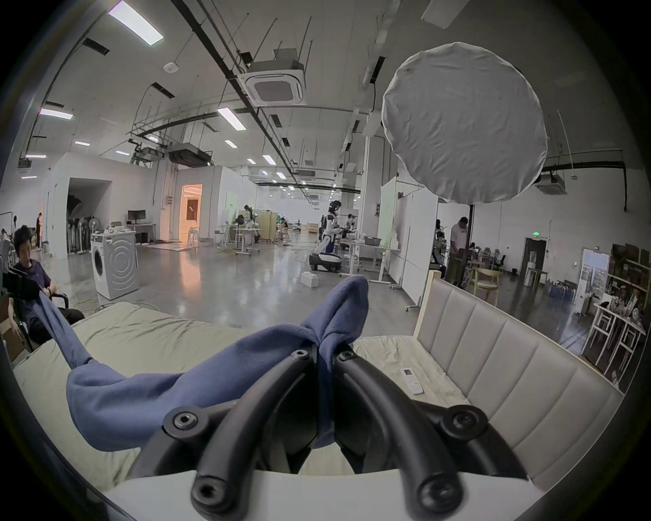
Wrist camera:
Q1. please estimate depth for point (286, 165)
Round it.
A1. approx. 6.9 m

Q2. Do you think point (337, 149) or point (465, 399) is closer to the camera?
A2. point (465, 399)

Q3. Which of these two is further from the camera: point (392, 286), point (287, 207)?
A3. point (287, 207)

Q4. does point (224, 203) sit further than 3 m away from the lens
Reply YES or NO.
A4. YES

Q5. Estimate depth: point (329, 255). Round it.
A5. approx. 4.2 m

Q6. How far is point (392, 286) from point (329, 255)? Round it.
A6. approx. 1.5 m

